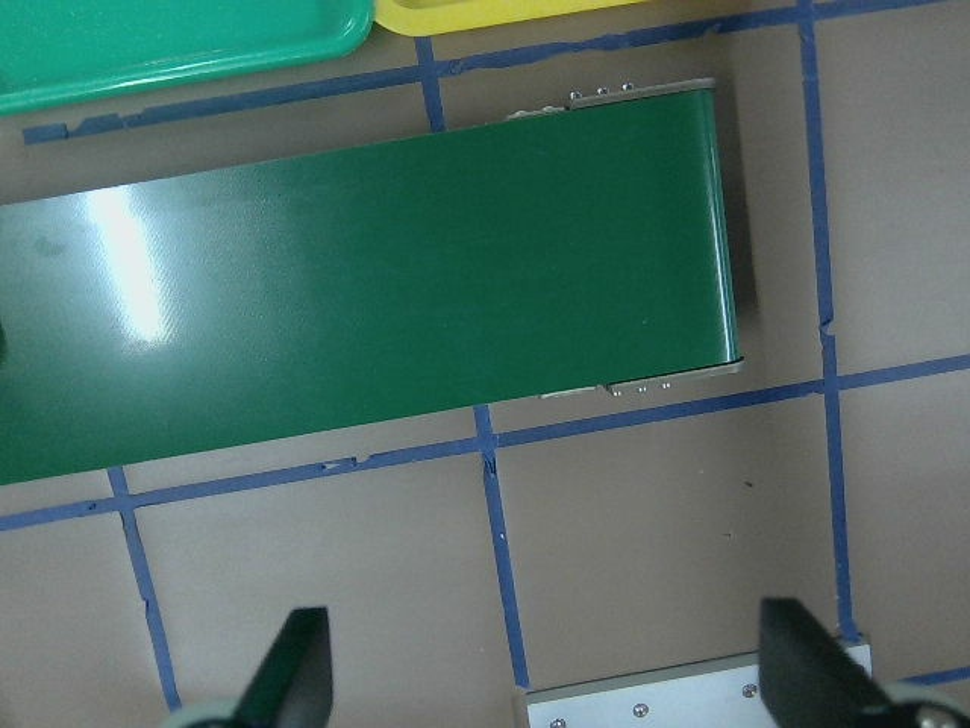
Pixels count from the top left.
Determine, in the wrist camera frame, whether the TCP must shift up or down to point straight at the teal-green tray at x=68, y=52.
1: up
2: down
1
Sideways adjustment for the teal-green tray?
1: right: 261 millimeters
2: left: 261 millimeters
2
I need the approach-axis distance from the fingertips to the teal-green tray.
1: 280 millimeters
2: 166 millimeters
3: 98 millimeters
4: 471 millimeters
1
